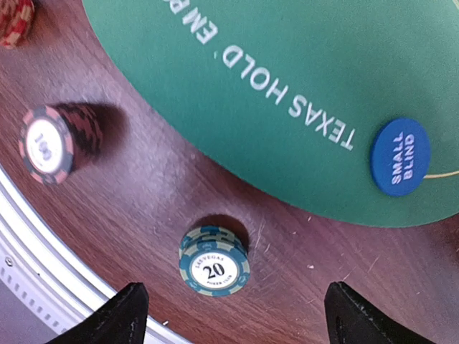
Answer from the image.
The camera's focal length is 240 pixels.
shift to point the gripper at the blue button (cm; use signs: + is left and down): [-9.8, -4.8]
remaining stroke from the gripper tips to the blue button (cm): 5.4
